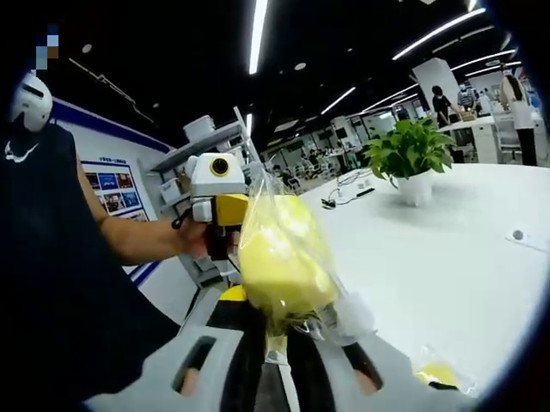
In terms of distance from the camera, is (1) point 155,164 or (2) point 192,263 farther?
(2) point 192,263

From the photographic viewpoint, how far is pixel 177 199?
2.035 metres

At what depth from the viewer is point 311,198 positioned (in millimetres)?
1397

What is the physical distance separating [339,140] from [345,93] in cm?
153.2

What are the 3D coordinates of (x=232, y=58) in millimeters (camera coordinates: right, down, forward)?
(-649, -2145, 2007)

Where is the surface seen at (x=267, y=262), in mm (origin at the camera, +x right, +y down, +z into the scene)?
(-3, 24, 70)

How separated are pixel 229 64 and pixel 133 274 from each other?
3.040m

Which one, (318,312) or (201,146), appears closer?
(318,312)

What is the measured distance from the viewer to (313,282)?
6.7 centimetres

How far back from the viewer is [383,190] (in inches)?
33.76

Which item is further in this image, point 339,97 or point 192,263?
point 339,97

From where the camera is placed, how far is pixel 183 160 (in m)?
2.381

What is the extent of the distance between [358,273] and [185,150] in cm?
229.2

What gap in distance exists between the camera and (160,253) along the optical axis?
0.919 feet

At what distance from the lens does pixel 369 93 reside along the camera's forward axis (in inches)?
172.36

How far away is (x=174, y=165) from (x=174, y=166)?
53mm

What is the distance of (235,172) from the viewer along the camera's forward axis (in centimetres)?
24.1

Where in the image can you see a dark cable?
(328, 204)

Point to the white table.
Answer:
[448, 284]
